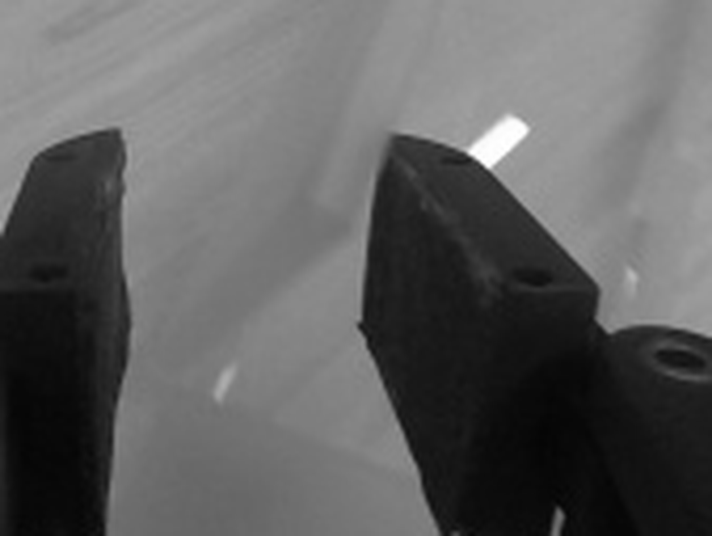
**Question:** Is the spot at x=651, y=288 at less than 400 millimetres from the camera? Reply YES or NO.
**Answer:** YES

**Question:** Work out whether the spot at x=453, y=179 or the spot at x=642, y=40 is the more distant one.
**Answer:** spot at x=642, y=40

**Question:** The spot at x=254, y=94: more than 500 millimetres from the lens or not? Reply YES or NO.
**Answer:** NO

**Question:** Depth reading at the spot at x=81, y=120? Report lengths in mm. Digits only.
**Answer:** 201

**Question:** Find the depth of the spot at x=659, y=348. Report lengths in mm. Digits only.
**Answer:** 79

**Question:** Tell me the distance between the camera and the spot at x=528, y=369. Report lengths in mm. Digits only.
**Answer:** 80

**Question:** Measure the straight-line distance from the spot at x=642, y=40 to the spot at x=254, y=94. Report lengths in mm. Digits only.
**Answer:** 88

